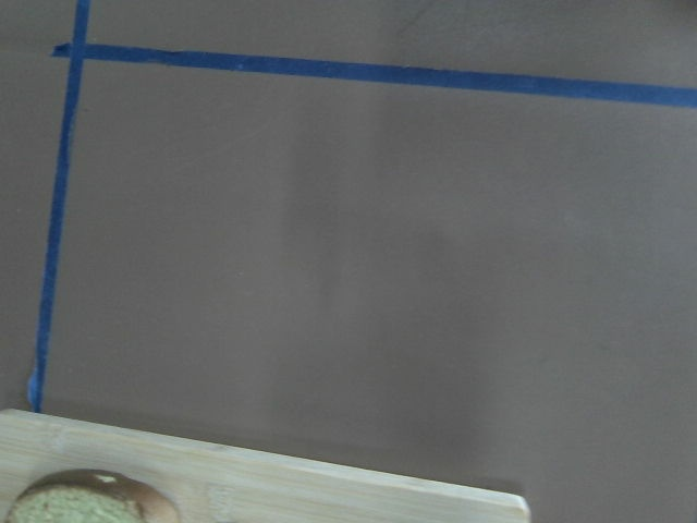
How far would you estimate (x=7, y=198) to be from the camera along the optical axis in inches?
13.46

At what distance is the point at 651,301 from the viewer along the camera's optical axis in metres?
0.28

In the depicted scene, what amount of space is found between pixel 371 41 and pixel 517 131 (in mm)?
101

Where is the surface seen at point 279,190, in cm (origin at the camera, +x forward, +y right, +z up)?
(31.0, -4.3, 4.3)

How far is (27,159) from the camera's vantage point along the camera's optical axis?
13.34 inches

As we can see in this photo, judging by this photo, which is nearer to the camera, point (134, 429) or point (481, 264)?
point (481, 264)

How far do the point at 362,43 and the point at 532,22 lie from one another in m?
0.10

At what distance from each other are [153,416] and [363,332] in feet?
0.49

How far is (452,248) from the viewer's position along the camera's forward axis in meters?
0.29

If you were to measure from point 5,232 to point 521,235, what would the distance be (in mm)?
337

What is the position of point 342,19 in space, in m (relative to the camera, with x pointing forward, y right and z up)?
(0.302, -0.004, 0.145)

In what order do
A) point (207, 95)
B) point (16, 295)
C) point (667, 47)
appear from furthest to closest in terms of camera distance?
point (16, 295), point (207, 95), point (667, 47)

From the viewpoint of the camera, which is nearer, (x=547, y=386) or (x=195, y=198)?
(x=547, y=386)

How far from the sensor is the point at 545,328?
285mm

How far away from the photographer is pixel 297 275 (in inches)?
12.16

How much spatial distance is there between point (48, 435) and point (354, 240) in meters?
0.23

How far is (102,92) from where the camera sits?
0.33 metres

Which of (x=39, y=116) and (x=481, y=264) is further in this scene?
(x=39, y=116)

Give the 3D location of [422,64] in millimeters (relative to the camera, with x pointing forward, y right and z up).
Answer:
(295, 42, 114)

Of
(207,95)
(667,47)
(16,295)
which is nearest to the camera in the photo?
(667,47)

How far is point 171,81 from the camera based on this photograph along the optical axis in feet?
1.05

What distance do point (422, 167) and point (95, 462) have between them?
0.890 feet

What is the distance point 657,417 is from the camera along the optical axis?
0.904 ft
